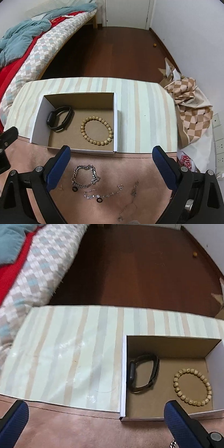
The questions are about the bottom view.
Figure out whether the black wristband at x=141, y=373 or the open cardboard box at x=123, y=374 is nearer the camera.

the open cardboard box

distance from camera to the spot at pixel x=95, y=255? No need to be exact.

1312 mm

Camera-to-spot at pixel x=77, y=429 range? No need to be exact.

229 mm

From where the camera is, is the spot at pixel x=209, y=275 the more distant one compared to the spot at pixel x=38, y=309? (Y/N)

Y

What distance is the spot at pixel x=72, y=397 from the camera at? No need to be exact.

258 mm

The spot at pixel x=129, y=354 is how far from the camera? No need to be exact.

283 mm

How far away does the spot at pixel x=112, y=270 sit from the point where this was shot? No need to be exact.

1176 mm

